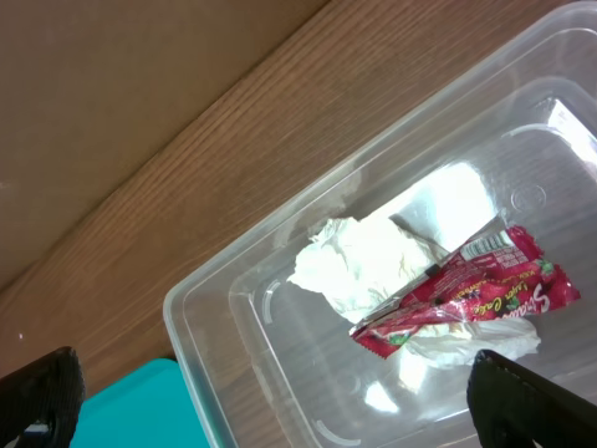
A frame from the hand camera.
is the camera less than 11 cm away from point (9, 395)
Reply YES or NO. YES
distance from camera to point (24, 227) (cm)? Close to 44.8 cm.
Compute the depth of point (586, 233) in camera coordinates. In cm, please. Close to 27.5 cm.
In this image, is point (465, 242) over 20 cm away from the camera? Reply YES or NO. YES
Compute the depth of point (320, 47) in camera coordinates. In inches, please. 14.6 in, roughly.
